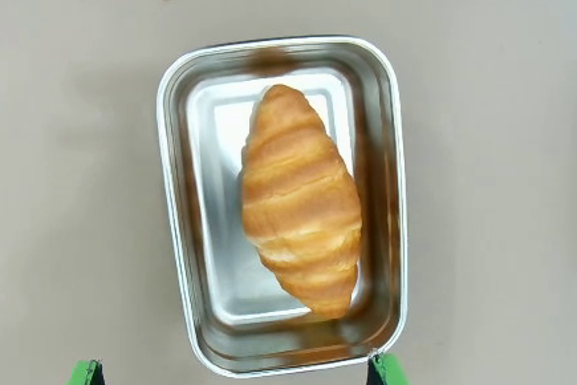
Operator: Am I right that the croissant at pixel (301,215) is wider than 12 cm?
1: No 2: Yes
Robot: 1
Operator: Could you check which is nearer to the camera, the croissant at pixel (301,215) or the container at pixel (248,328)?
1: the croissant 2: the container
Robot: 1
Operator: What length does the croissant at pixel (301,215) have?
1: 25.9 cm 2: 12.5 cm 3: 37.3 cm 4: 18.0 cm
Robot: 2
